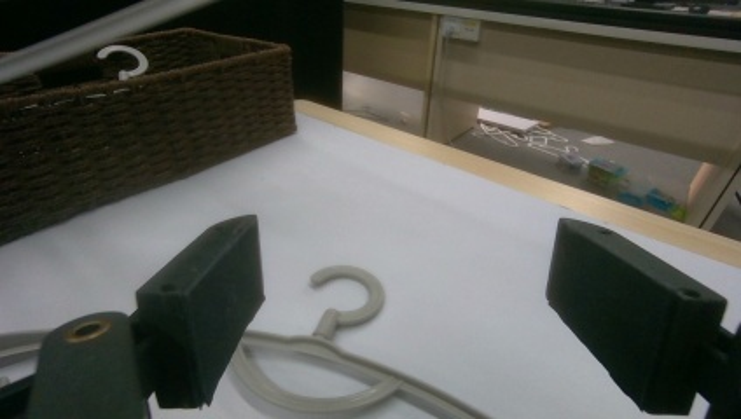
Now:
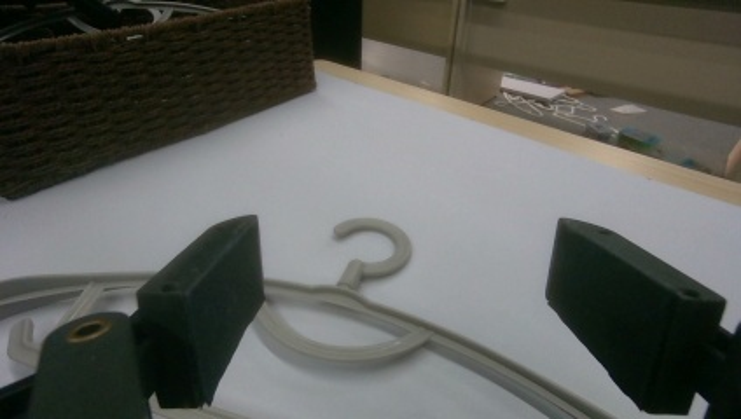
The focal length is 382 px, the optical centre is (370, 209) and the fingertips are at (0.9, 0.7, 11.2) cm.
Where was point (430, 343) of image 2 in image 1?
[400, 391]
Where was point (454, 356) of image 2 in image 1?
[422, 404]
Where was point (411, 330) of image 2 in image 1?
[382, 380]
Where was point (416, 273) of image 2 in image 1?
[390, 320]
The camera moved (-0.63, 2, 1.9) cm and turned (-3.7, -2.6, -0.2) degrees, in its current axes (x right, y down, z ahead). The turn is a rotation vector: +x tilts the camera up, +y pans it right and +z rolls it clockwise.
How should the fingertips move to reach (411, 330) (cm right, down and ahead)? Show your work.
In image 1: (382, 380)
Lens distortion: small
With the camera's turn undone = (382, 380) rotated by (3.7, 2.6, 0.2) degrees = (398, 352)
Disparity in y = 352 - 330 = 22 px
Pixels from centre = 352 - 209 = 143 px
Depth = (focal length · move down - pixels from centre · move ahead) / disparity = (382 · 2 - 143 · 1.9) / 22 = (764 - 271.7) / 22 = 492.3 / 22 = 22.4 cm
Right of the camera = (x - centre x) · depth / focal length = (411 - 370) · 22.4 / 382 = 2.4 cm
Down from the camera = (y - centre y) · depth / focal length = (330 - 209) · 22.4 / 382 = 7.1 cm
Offset = (right, down, depth) - fingertips = (2.4, 7.1, 22.4) - (0.9, 0.7, 11.2) = (1.5, 6.4, 11.2) cm
Between the fingers? no
